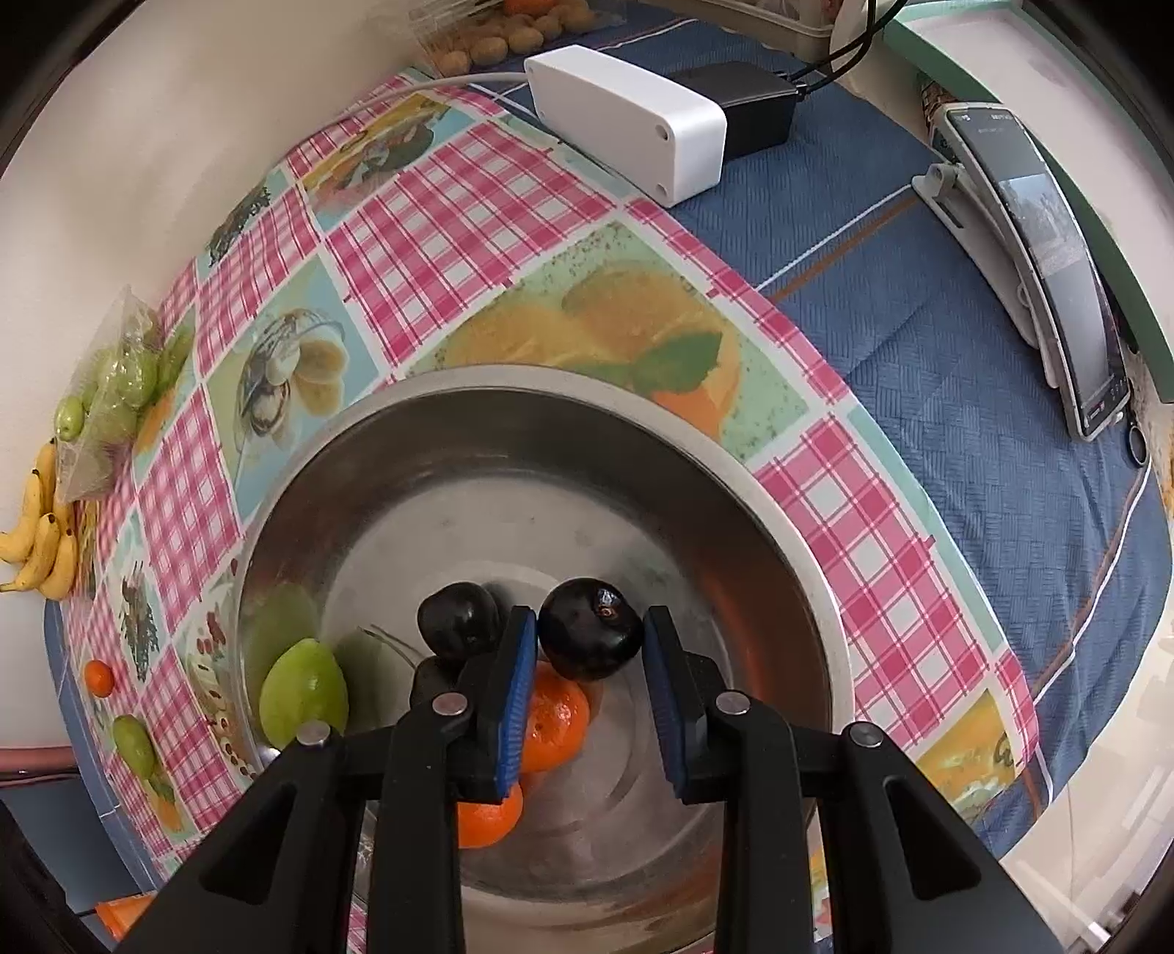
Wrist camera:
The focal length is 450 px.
Q1. To put the steel bowl at (558,412) at the dark cherry, which way in the frame must it move? Answer with up or down.
A1. down

Q2. Down or up in the picture: which way must the steel bowl at (558,412) go to end up at the tangerine?
A2. down

Q3. If someone slid the white box at (631,122) over to the dark cherry, would it travel up or down in the frame?
A3. down

Q4. With the gripper camera view in mind, would the dark cherry be narrower than 15 millimeters? Return a boolean.
A4. False

